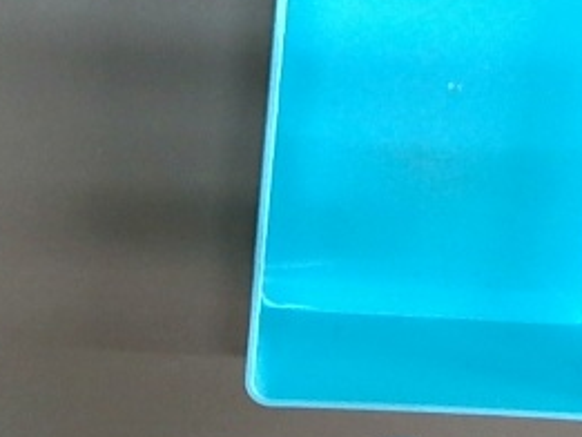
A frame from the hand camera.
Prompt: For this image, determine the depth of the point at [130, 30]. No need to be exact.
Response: 492 millimeters

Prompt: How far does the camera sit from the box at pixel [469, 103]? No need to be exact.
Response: 528 millimeters

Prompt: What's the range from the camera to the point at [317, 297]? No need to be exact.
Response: 561 millimeters

